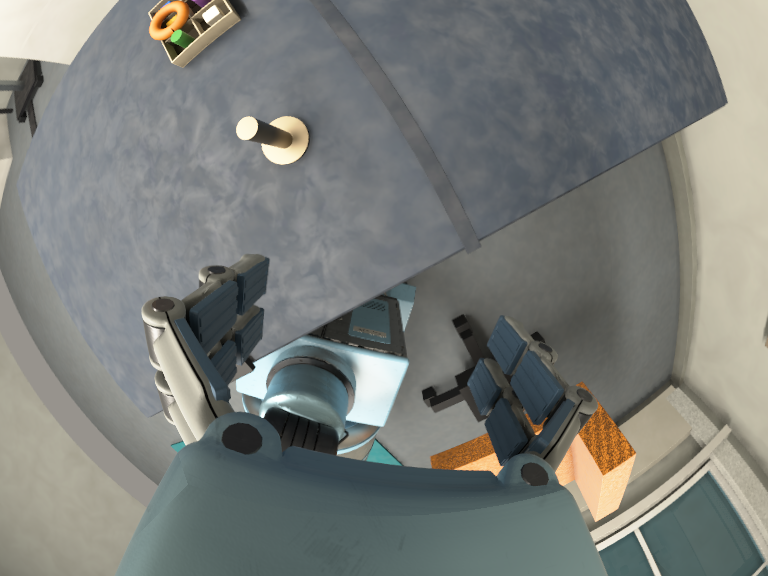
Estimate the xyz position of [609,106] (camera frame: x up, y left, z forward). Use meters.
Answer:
(0.302, -0.375, 0.311)

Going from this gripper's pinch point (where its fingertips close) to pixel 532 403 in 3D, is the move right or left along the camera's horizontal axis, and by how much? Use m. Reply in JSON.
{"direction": "right", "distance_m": 0.062}

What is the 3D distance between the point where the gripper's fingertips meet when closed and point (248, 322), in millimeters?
65

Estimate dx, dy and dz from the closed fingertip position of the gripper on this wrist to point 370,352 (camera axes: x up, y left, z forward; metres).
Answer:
(-0.118, 0.026, 0.466)

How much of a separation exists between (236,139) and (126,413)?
2671 mm

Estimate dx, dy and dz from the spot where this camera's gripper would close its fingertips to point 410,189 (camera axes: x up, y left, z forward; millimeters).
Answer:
(154, -39, 228)

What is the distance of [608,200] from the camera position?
1.048 m

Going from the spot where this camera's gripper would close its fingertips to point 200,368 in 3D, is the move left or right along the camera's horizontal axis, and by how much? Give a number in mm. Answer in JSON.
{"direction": "left", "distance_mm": 40}

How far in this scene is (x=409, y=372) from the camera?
4.492 feet

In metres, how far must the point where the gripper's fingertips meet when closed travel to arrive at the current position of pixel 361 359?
0.487

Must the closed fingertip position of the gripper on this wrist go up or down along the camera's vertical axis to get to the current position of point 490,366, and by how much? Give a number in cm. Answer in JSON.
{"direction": "down", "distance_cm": 2.2}

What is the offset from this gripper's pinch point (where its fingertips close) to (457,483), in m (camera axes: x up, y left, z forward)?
(-0.019, -0.018, -0.099)

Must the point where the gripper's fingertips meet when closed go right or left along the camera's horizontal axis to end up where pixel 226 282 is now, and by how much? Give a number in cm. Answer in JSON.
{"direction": "left", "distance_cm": 5.6}

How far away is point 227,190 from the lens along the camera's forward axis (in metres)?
0.369

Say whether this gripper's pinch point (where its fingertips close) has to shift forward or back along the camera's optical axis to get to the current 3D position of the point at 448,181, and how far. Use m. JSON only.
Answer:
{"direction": "forward", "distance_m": 0.221}

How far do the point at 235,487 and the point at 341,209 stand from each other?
0.380 m

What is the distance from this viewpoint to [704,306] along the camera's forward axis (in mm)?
1054

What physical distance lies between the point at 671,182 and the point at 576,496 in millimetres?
2063

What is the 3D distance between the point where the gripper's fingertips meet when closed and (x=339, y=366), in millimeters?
459

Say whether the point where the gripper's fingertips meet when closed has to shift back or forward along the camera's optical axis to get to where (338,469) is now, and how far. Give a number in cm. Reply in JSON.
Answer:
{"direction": "back", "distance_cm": 10.0}
